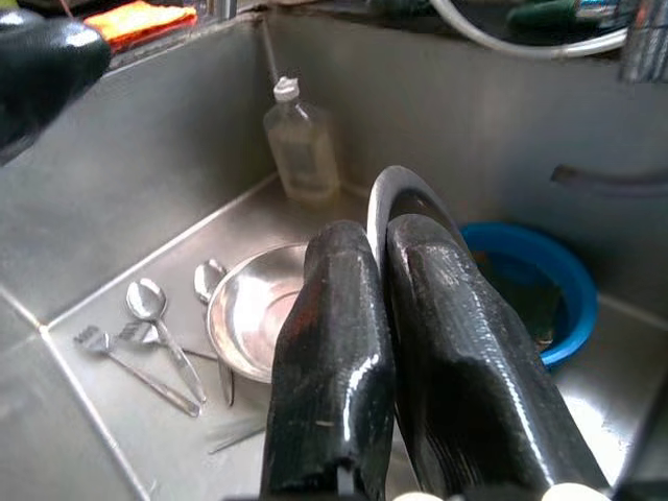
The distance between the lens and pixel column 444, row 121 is 392 millimetres.
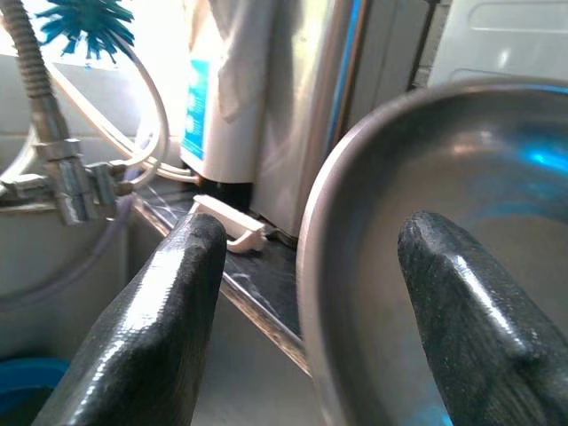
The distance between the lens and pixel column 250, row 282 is 265 millimetres.
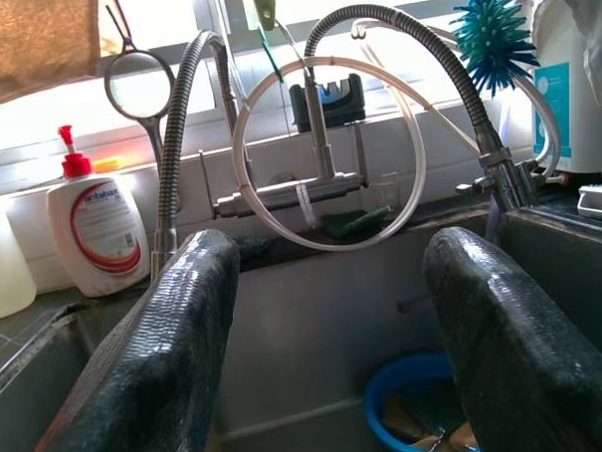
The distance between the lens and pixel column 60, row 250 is 420 millimetres.
